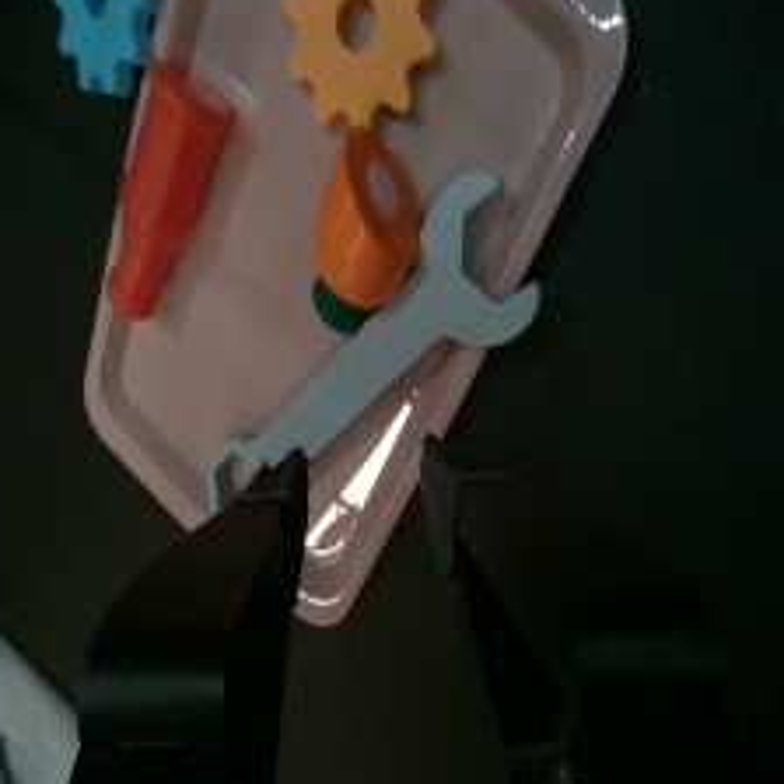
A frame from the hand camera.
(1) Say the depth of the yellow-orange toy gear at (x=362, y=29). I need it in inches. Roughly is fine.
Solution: approx. 7 inches
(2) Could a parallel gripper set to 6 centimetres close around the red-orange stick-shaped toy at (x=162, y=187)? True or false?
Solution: true
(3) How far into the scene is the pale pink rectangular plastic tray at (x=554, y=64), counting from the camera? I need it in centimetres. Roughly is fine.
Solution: approx. 18 centimetres
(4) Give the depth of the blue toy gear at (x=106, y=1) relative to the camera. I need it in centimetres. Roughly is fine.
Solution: approx. 20 centimetres
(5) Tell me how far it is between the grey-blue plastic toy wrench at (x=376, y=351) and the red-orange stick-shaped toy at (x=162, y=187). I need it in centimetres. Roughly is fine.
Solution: approx. 9 centimetres
